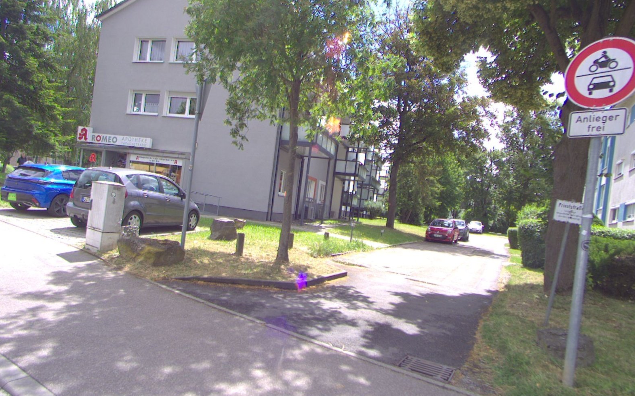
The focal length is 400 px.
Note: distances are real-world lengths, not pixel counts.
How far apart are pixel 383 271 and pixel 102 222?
6586mm

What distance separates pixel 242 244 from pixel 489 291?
5.67 meters

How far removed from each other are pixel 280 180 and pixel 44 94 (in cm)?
1328

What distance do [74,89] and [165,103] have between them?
46.8 feet

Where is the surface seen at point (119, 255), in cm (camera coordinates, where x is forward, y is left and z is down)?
(674, 343, 96)

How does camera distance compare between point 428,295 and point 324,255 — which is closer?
point 428,295

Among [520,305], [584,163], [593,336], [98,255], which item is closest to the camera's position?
[593,336]

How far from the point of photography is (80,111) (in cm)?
2735

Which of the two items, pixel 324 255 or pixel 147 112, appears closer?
pixel 324 255

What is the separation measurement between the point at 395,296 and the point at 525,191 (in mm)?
59227

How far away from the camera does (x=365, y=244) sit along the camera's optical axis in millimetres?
14834

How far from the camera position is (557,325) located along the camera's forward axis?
6049 mm

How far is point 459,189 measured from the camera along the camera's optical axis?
2486 inches

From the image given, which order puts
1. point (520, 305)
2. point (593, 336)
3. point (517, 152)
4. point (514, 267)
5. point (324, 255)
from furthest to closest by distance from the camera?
point (517, 152)
point (514, 267)
point (324, 255)
point (520, 305)
point (593, 336)

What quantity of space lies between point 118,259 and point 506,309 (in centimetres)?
669

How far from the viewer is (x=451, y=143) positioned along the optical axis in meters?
24.8

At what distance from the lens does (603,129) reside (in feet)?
11.8

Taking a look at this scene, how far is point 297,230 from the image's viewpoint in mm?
16606

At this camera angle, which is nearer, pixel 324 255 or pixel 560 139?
pixel 560 139

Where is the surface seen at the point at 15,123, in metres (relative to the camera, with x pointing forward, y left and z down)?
(20.17, 15.65, -3.71)

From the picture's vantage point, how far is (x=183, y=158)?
1996 centimetres

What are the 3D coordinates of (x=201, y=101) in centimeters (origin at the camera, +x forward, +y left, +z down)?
(719, 209, -168)

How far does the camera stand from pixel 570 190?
7.92 meters
